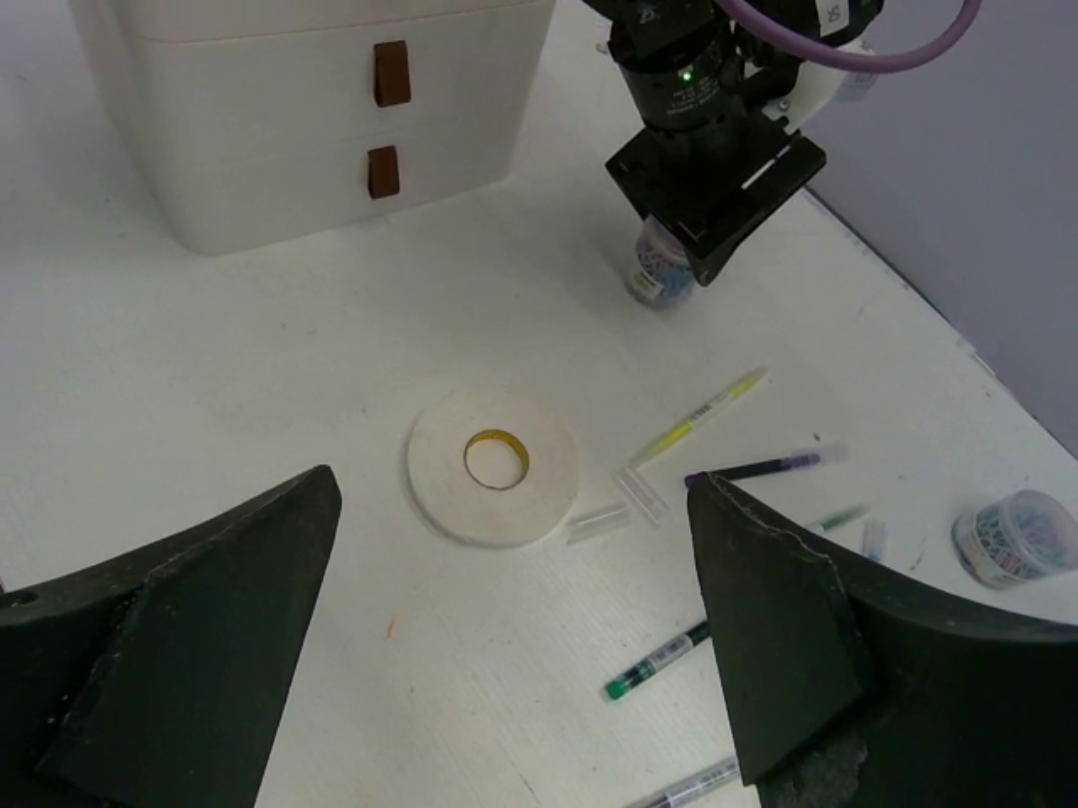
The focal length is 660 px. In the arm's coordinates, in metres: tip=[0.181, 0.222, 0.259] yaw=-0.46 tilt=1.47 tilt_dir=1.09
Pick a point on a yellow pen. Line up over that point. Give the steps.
Yellow pen: pixel (747, 382)
Going straight down, the gripper lands at: (412, 688)
Error right in the image: about 0.231 m
Error up in the image: about 0.235 m
Image right, in the arm's axes = (cos(yaw), sin(yaw)) = (cos(-0.46), sin(-0.46)) = (0.896, -0.444)
Image up, in the arm's axes = (-sin(yaw), cos(yaw)) = (0.444, 0.896)
Move = error right * image right + error up * image up = 0.231 * (0.896, -0.444) + 0.235 * (0.444, 0.896) = (0.311, 0.108) m
New position = tip + move = (0.181, 0.222) + (0.311, 0.108) = (0.492, 0.330) m
Length of the move = sqrt(0.311^2 + 0.108^2) = 0.329 m
Already lined up (within 0.02 m)? 0.329 >= 0.02, so no
